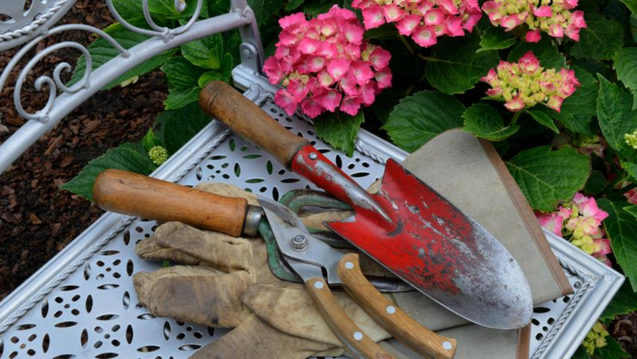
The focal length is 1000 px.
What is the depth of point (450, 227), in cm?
77.9
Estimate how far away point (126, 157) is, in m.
0.999
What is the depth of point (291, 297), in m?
0.766
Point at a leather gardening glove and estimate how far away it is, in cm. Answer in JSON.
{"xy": [226, 286], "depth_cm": 76.8}
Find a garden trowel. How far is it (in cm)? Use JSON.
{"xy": [398, 222], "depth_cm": 79.1}
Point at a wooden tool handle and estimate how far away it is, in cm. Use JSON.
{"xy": [168, 201], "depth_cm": 78.8}
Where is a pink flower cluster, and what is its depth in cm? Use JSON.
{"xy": [327, 64], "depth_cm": 88.0}
